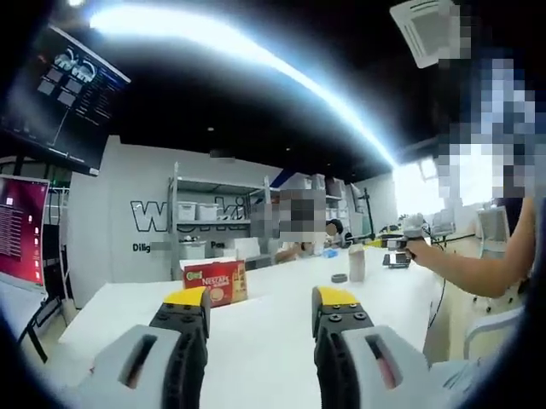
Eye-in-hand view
<question>How much farther away does the surface at [223, 185] sit than the tall white cup at pixel [357, 264]? A rough figure will do.</question>
<answer>About 2.0 m</answer>
<question>Tell me how far into the scene the surface at [166, 154] sits, measured from the camera. A rough figure will do.</question>
<answer>About 2.6 m</answer>
<question>What is the distance between the camera and the surface at [373, 250]? A rough figure will do.</question>
<answer>About 1.4 m</answer>
<question>Work out how far the white table at pixel [273, 342] is from the camera's viewpoint. A rough figure will do.</question>
<answer>About 0.3 m</answer>
<question>What is the depth value of the surface at [207, 256]? A rough figure will do.</question>
<answer>About 2.8 m</answer>
<question>In this picture, how far from the camera is the surface at [285, 274]? A rough figure will do.</question>
<answer>About 1.1 m</answer>
<question>More than 2 m between the camera and the surface at [397, 198]?</question>
<answer>Yes</answer>
